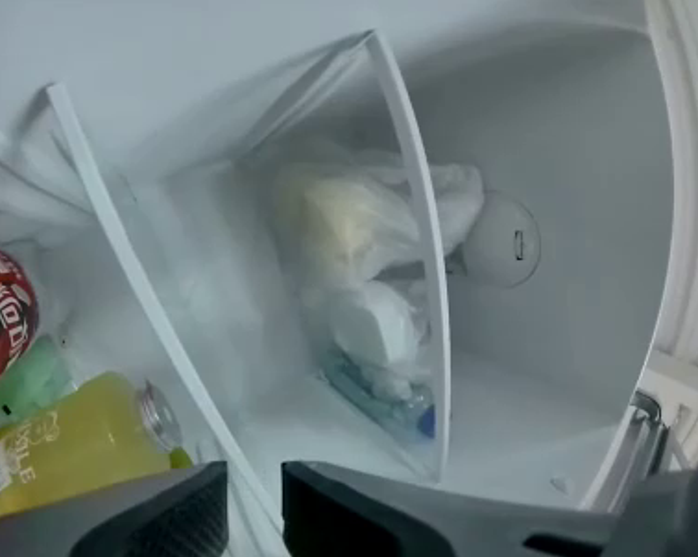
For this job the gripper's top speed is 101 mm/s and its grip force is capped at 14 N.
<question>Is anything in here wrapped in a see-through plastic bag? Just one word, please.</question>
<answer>Yes</answer>
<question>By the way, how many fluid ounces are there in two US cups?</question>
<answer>Two US cups make 16 US fluid ounces.</answer>
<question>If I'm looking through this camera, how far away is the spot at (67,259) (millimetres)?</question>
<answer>234 mm</answer>
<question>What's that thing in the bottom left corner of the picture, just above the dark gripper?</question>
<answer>It's a bottle of yellow drink with a silvery cap.</answer>
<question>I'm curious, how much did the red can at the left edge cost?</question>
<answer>I can't tell what the can cost from a photo.</answer>
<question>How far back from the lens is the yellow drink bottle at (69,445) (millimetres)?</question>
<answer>89 mm</answer>
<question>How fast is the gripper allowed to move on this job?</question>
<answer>The gripper may move at up to 101 mm/s.</answer>
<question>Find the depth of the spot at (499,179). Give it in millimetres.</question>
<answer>332 mm</answer>
